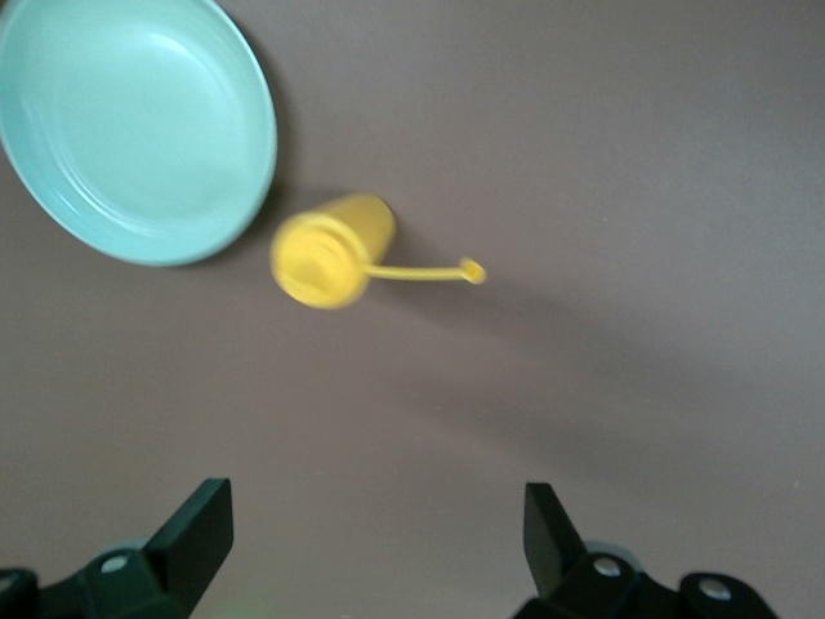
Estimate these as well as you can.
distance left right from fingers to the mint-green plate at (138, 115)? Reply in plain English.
The left/right gap between the gripper fingers and the mint-green plate at (138, 115) measures 19.0 cm left.
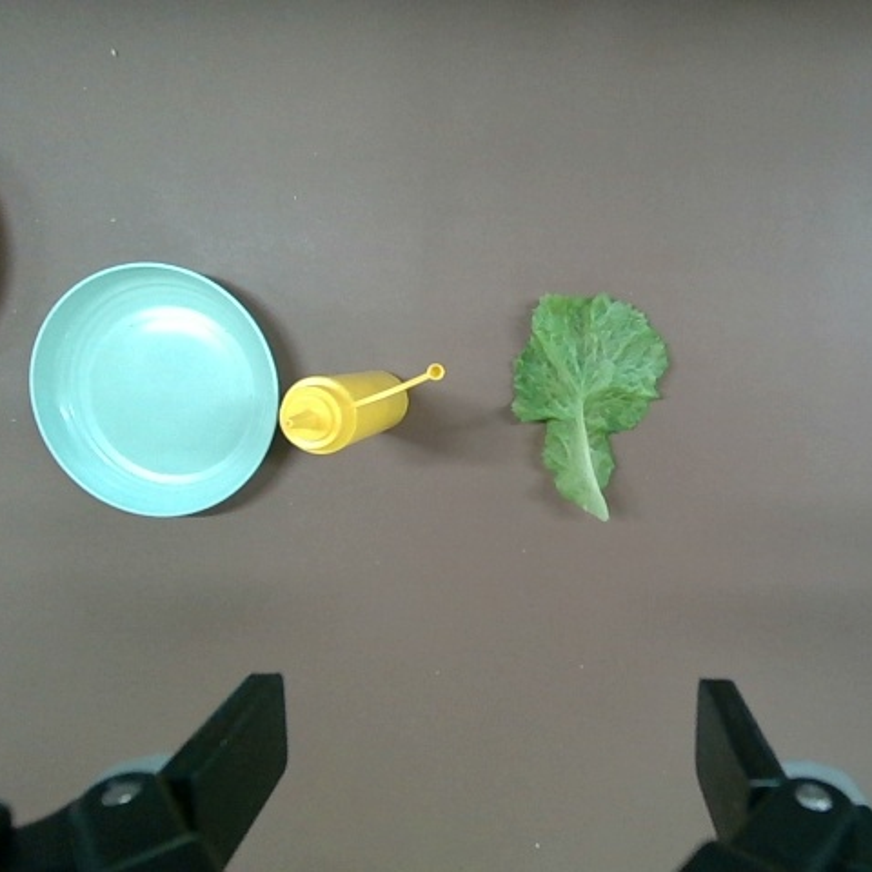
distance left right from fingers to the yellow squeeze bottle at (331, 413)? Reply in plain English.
The left/right gap between the gripper fingers and the yellow squeeze bottle at (331, 413) measures 11.2 cm left.
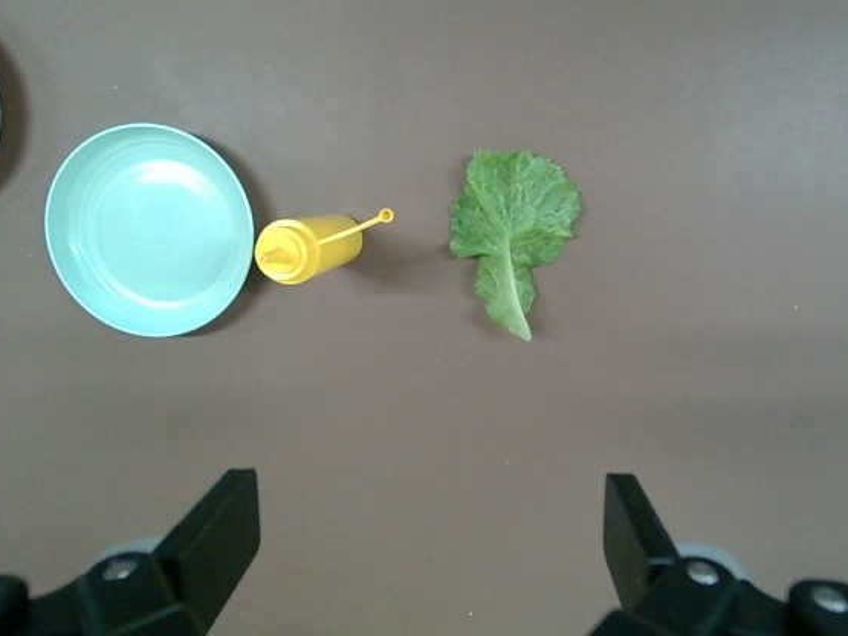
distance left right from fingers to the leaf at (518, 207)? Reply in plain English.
The left/right gap between the gripper fingers and the leaf at (518, 207) measures 5.3 cm right.
